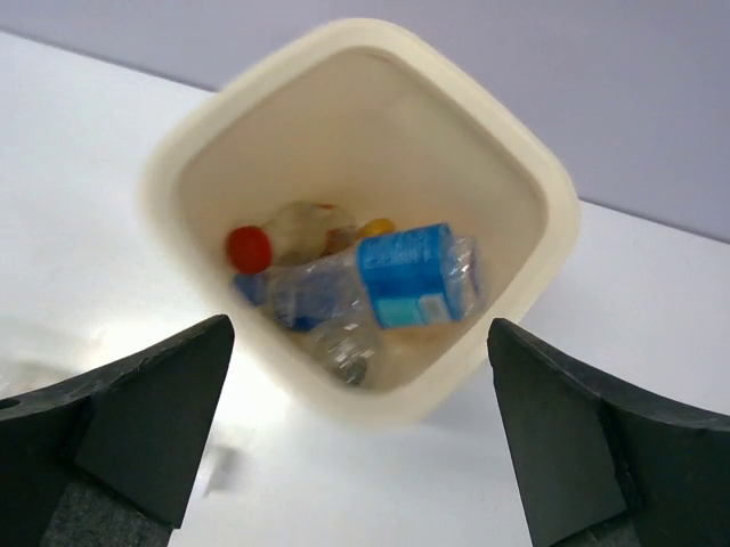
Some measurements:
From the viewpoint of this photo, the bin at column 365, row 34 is 26.7 centimetres away.
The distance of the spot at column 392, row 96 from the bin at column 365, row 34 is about 4.3 centimetres.
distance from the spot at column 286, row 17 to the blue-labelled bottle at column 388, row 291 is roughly 28.0 centimetres
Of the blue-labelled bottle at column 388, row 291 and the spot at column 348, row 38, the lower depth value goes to the spot at column 348, row 38.
